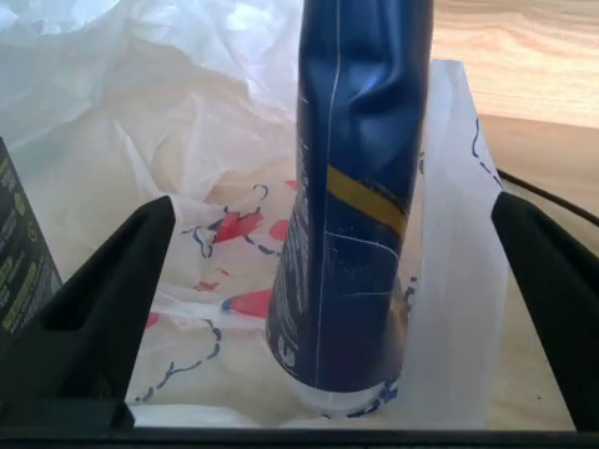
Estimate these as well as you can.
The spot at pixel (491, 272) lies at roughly 12.4 cm from the camera.
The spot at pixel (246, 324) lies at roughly 20.1 cm from the camera.
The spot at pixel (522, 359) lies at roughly 19.0 cm from the camera.
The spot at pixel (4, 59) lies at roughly 18.1 cm from the camera.
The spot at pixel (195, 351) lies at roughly 19.2 cm from the camera.
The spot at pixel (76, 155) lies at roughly 25.9 cm from the camera.
